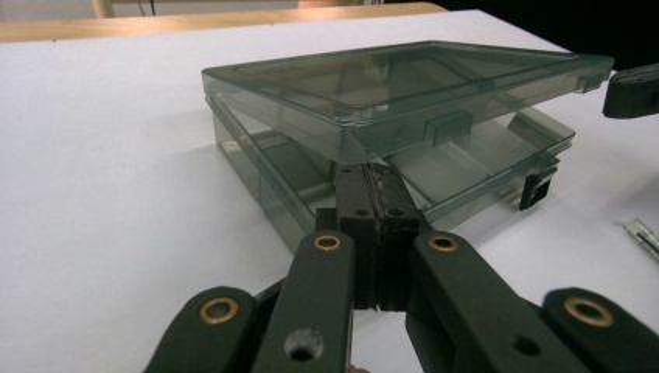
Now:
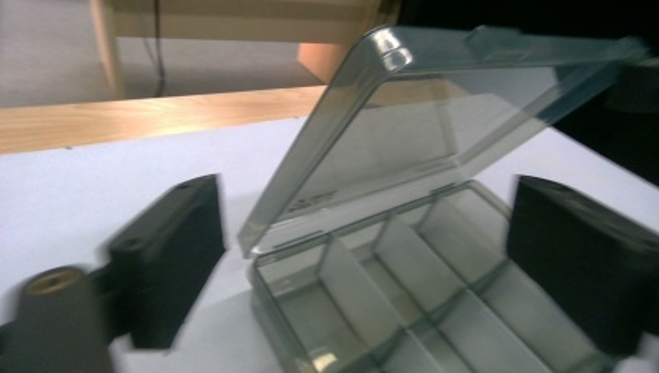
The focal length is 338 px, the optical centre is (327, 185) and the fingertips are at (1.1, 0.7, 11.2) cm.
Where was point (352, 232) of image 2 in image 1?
[312, 77]
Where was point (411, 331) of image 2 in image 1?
[348, 130]
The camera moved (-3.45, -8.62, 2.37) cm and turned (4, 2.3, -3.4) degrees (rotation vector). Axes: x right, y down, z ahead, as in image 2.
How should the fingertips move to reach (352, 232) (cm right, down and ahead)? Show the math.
Same point in image 1: (312, 77)
Lens distortion: small
Without the rotation = (312, 77) rotated by (-4, -2.3, 3.4) degrees = (304, 101)
Parallax in y = 101 - 232 = -131 px
Pixels from centre = 101 - 185 = -84 px
Depth = (focal length * move down - pixels from centre * move ahead) / parallax = (338 * (-8.62) - (-84) * 2.37) / (-131) = (-2913.56 - (-199.08)) / (-131) = -2714.48 / (-131) = 20.7 cm
Right of the camera = (x - centre x) * depth / focal length = (352 - 327) * 20.7 / 338 = 1.5 cm
Down from the camera = (y - centre y) * depth / focal length = (232 - 185) * 20.7 / 338 = 2.9 cm
Offset = (right, down, depth) - fingertips = (1.5, 2.9, 20.7) - (1.1, 0.7, 11.2) = (0.4, 2.2, 9.5) cm
Between the fingers? no
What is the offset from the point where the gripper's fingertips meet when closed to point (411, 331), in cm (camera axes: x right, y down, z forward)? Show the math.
Same point in image 1: (348, 130)
Lens distortion: small
Without the rotation = (348, 130) rotated by (-4, -2.3, 3.4) degrees = (337, 155)
Parallax in y = 155 - 331 = -176 px
Pixels from centre = 155 - 185 = -30 px
Depth = (focal length * move down - pixels from centre * move ahead) / parallax = (338 * (-8.62) - (-30) * 2.37) / (-176) = (-2913.56 - (-71.1)) / (-176) = -2842.46 / (-176) = 16.2 cm
Right of the camera = (x - centre x) * depth / focal length = (411 - 327) * 16.2 / 338 = 4.0 cm
Down from the camera = (y - centre y) * depth / focal length = (331 - 185) * 16.2 / 338 = 7.0 cm
Offset = (right, down, depth) - fingertips = (4.0, 7.0, 16.2) - (1.1, 0.7, 11.2) = (2.9, 6.3, 5.0) cm
Between the fingers? no
